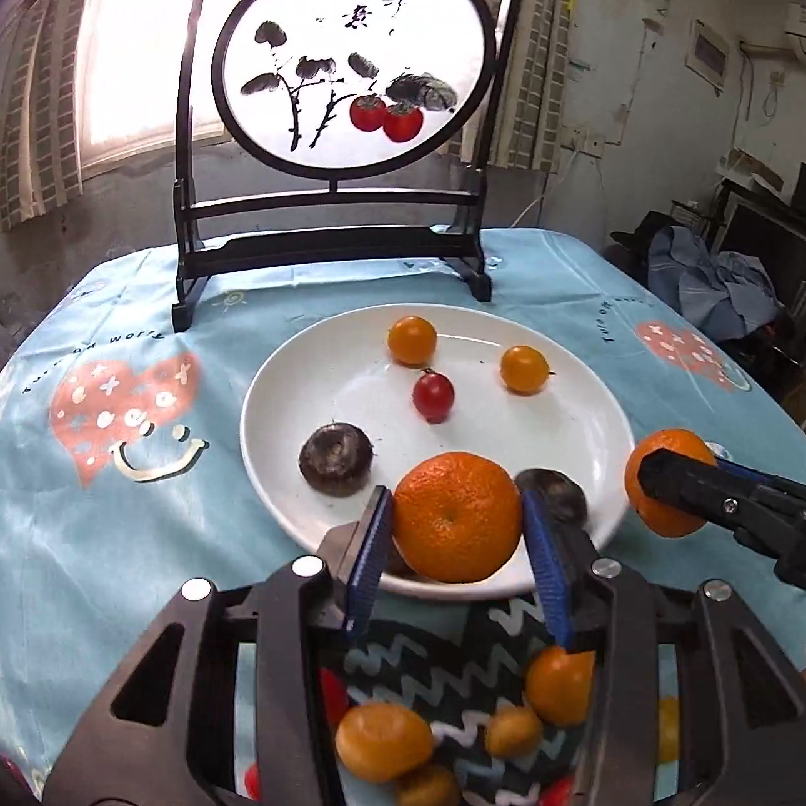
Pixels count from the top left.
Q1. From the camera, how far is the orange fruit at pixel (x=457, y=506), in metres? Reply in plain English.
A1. The camera sees the orange fruit at pixel (x=457, y=506) at a depth of 0.11 m.

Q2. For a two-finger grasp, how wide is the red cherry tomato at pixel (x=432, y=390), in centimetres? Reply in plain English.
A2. Side to side, the width of the red cherry tomato at pixel (x=432, y=390) is about 3 cm.

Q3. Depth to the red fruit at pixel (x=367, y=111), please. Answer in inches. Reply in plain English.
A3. Along the camera's viewing axis, the red fruit at pixel (x=367, y=111) is 12 in out.

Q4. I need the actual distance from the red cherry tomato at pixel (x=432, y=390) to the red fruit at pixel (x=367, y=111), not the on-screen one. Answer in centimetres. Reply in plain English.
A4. A string stretched from the red cherry tomato at pixel (x=432, y=390) to the red fruit at pixel (x=367, y=111) would measure 31 cm.

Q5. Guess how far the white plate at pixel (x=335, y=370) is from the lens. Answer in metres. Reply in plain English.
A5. The white plate at pixel (x=335, y=370) appears at a camera distance of 0.28 m.

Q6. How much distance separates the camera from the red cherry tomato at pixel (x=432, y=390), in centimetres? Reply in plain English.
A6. The distance from the camera to the red cherry tomato at pixel (x=432, y=390) is 25 cm.

